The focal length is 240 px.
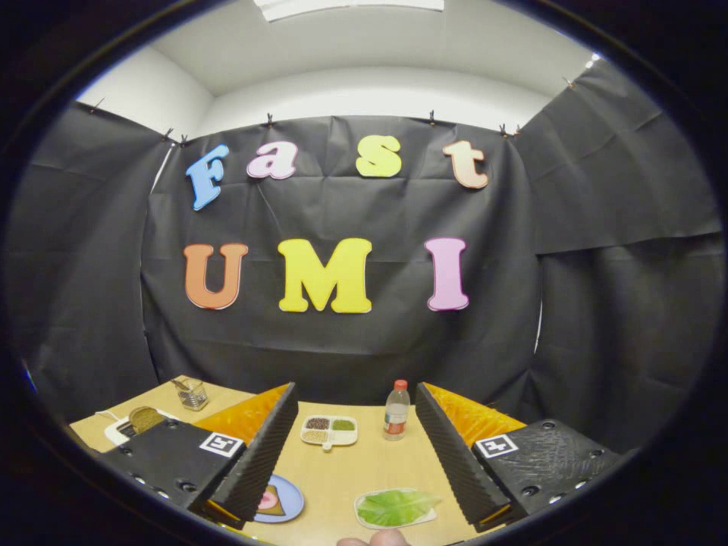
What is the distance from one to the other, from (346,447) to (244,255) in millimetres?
862

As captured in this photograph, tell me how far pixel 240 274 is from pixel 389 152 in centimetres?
85.8

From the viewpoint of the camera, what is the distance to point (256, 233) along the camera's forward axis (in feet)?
2.993

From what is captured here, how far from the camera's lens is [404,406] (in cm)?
50.8

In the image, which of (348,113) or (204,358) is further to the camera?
(348,113)

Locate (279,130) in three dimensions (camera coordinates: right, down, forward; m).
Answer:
(-0.414, -0.795, 0.940)

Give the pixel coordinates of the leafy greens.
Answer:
(396, 507)

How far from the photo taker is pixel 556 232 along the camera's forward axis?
2.327 feet

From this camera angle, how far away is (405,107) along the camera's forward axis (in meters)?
0.951

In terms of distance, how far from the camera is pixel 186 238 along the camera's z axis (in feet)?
2.916

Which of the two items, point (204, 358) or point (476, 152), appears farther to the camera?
point (476, 152)

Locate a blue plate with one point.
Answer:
[289,503]

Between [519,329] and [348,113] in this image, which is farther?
[348,113]

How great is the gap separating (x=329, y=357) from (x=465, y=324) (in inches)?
21.69

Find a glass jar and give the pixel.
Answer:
(192, 393)

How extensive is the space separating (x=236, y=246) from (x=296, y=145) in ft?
1.901

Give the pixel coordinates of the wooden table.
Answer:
[361, 469]

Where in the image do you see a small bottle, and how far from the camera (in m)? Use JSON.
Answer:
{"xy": [396, 410], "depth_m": 0.507}

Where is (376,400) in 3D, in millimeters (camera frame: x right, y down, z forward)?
(48, 590, 859)

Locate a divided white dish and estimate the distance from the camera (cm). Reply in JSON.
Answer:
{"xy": [329, 430], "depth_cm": 54.9}

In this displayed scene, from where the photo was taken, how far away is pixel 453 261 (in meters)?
0.893

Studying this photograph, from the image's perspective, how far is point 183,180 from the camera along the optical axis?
0.897 meters

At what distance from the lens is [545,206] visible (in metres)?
0.760
